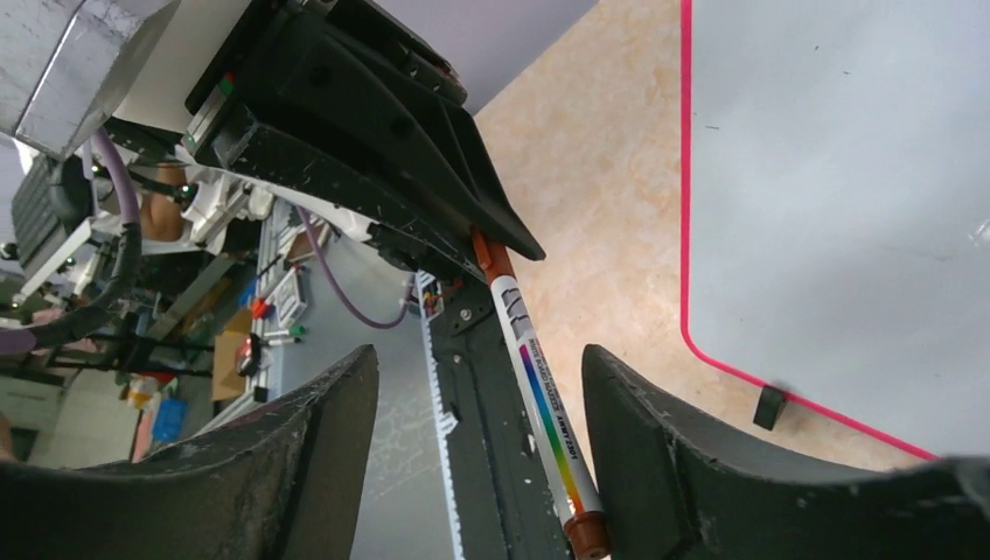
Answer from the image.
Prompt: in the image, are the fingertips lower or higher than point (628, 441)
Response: higher

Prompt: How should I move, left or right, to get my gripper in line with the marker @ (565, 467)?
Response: right

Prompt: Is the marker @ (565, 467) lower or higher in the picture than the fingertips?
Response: lower

